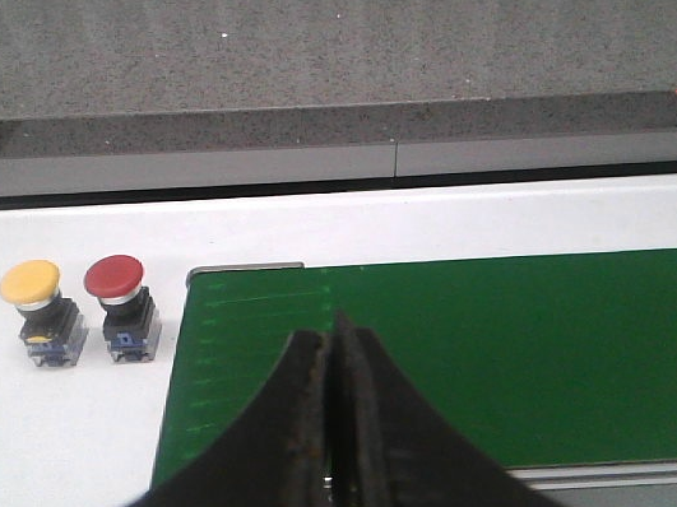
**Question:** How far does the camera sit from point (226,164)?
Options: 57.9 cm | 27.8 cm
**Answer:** 57.9 cm

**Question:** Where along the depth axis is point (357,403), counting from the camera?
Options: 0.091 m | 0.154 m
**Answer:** 0.091 m

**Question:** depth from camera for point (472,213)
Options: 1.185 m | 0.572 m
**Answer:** 0.572 m

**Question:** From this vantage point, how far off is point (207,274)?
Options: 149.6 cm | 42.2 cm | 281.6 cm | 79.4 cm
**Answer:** 42.2 cm

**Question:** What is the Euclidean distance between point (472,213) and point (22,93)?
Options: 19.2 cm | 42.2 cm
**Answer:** 42.2 cm

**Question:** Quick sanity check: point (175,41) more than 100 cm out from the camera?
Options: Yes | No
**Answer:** No

